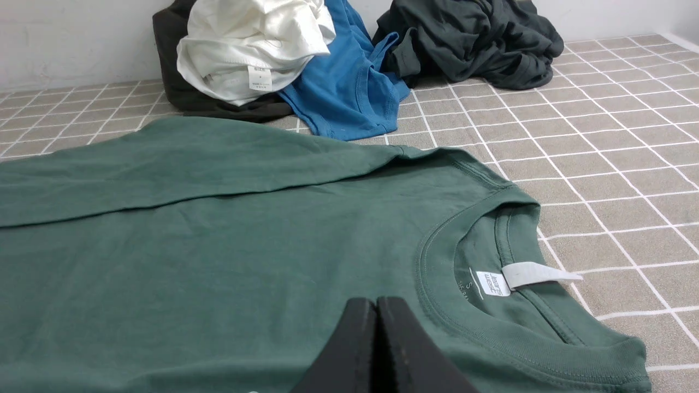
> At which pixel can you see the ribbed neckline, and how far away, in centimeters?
(437, 273), 35.9 cm
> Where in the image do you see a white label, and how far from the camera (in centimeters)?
(537, 273), 35.3 cm
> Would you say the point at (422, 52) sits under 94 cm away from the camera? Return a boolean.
True
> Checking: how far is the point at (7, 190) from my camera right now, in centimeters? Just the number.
48.5
